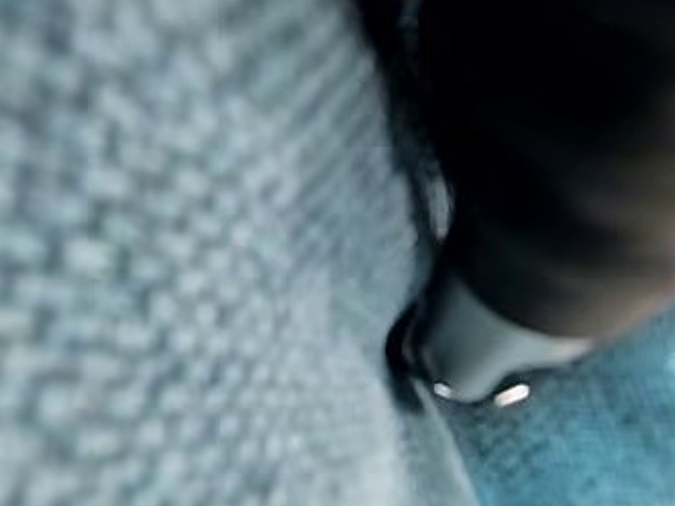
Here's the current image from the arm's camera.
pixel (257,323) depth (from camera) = 6.6 centimetres
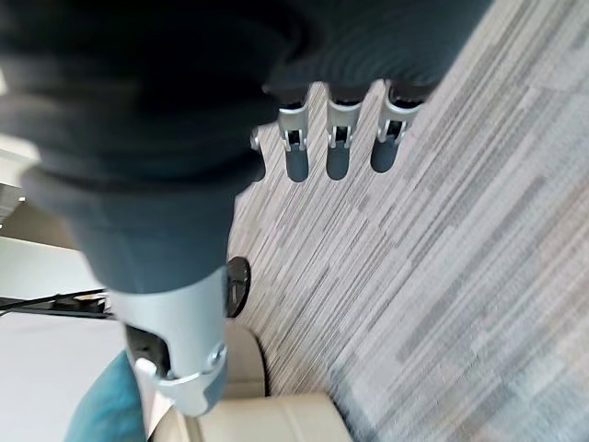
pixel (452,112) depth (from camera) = 72.4 centimetres
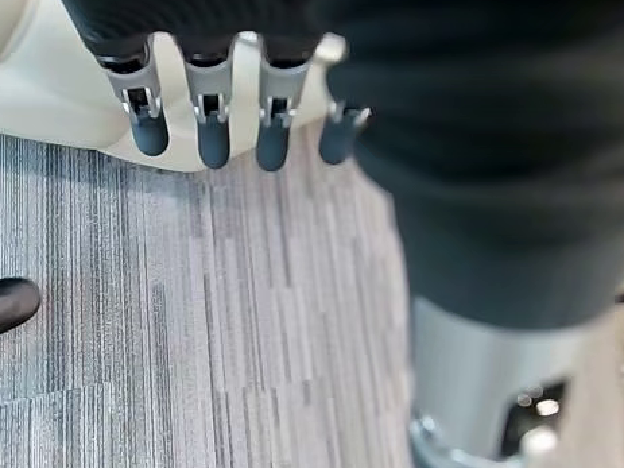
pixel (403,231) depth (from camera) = 7.0 centimetres
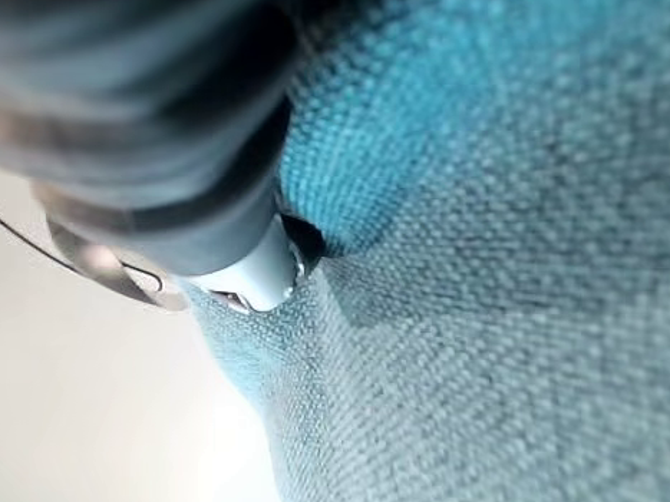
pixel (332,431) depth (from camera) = 12.7 centimetres
